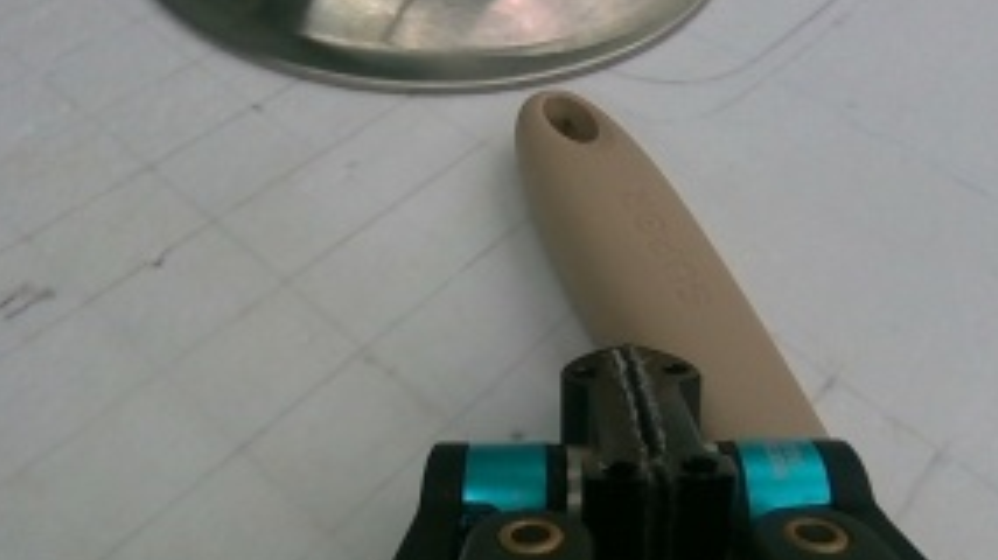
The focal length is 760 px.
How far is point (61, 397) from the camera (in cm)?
11.3
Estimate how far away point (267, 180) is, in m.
0.139
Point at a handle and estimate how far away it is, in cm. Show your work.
Pixel: (656, 295)
Endpoints: (587, 323), (708, 246)
Apparent span = sqrt((708 - 587)**2 + (323 - 246)**2) = 143 px
Real span ~ 2.0 cm
Depth = focal length * real span / apparent span = 760 * 2.0 / 143 = 10.6 cm
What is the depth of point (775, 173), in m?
0.147
